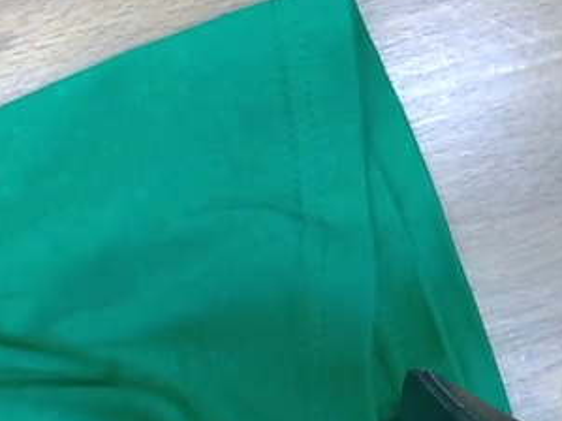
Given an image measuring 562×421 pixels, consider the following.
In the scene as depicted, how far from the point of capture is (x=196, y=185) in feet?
0.69

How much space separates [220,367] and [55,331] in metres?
0.05

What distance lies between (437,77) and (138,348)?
4.45 inches

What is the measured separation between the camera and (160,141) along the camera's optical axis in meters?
0.21

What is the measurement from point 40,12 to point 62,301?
0.08 metres

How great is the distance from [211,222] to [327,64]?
5.3 centimetres

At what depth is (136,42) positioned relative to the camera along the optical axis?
21.3 centimetres

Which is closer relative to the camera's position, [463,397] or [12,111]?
[463,397]

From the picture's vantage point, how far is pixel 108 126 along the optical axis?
21.0cm

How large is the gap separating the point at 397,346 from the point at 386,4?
94 millimetres

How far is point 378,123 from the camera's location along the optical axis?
0.694ft

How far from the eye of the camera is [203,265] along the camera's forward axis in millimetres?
211

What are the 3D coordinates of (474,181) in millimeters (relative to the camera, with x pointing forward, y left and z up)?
(214, -53, 8)

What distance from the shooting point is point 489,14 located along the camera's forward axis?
0.21 meters

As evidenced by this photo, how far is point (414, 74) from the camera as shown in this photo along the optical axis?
0.21 metres

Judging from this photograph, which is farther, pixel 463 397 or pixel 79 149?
pixel 79 149

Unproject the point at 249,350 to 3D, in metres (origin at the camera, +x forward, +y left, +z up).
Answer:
(0.212, 0.009, -0.040)

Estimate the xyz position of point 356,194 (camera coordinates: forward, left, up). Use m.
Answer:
(0.210, -0.020, 0.004)

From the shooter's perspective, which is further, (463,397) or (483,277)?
(483,277)

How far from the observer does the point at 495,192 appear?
0.21 meters

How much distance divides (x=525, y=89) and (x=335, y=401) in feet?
0.33
